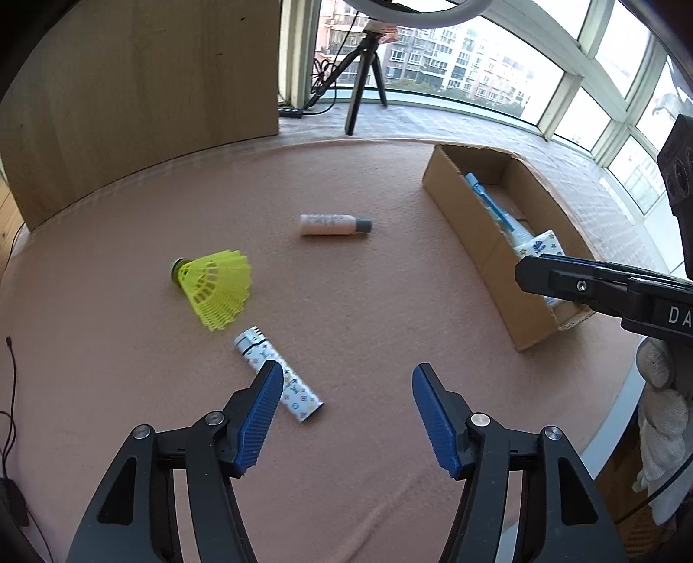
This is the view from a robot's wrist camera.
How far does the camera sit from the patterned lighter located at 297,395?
17.8 cm

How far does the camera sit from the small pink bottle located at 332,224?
25.1 cm

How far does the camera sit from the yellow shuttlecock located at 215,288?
20.6 cm

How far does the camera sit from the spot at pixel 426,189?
32.3 cm

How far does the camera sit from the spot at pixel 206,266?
18.8 cm

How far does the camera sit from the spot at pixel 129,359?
17.4 cm

